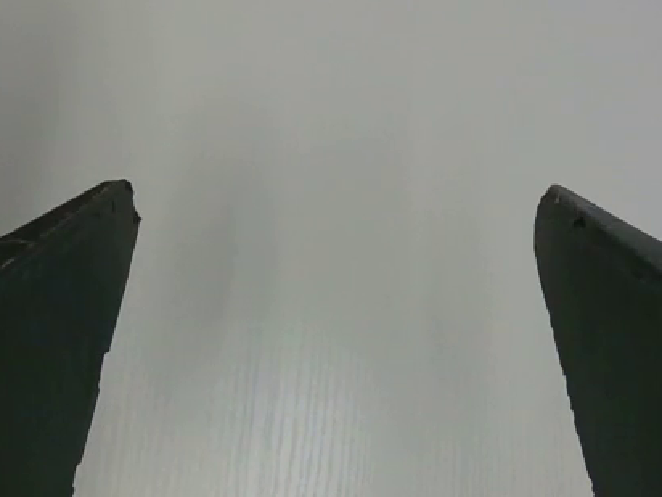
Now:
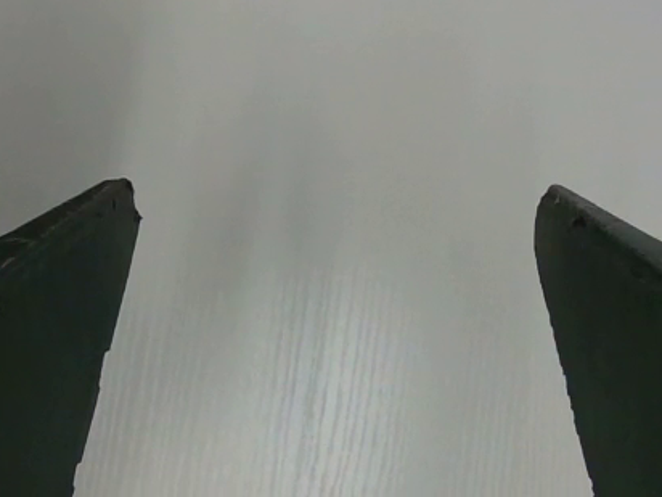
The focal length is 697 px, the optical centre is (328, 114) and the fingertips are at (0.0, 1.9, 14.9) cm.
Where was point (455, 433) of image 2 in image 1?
[406, 458]
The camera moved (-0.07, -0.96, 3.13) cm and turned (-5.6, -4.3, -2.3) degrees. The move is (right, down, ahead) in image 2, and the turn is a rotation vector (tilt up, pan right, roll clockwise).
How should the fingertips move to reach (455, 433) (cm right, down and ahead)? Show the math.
In image 1: (406, 458)
Lens distortion: small
Corrected for the turn = (406, 458) rotated by (5.6, 4.3, 2.3) degrees = (443, 384)
Parallax in y = 384 - 433 = -49 px
Pixels from centre = 384 - 114 = 270 px
Depth = (focal length * move down - pixels from centre * move ahead) / parallax = (697 * (-0.96) - 270 * 3.13) / (-49) = (-669.12 - 845.1) / (-49) = -1514.22 / (-49) = 30.9 cm
Right of the camera = (x - centre x) * depth / focal length = (455 - 328) * 30.9 / 697 = 5.6 cm
Down from the camera = (y - centre y) * depth / focal length = (433 - 114) * 30.9 / 697 = 14.1 cm
Offset = (right, down, depth) - fingertips = (5.6, 14.1, 30.9) - (0.0, 1.9, 14.9) = (5.6, 12.2, 16.0) cm
If I closed now, would that point be between the fingertips? no
